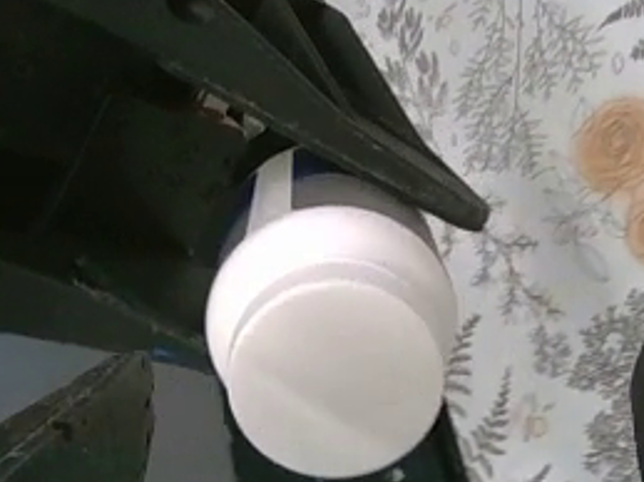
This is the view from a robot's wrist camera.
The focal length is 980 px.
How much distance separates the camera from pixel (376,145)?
8.4 inches
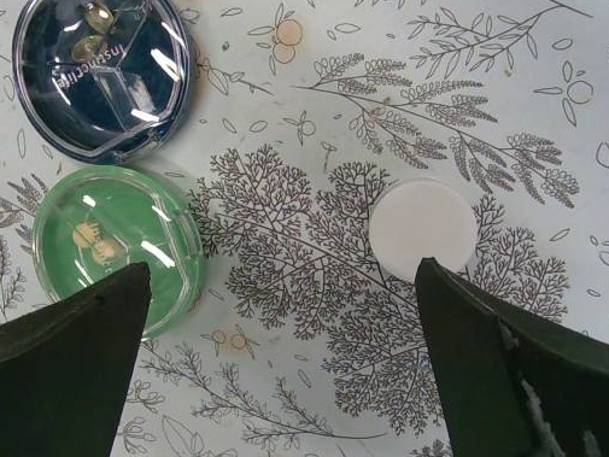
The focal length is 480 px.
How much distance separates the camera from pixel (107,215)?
7.7 inches
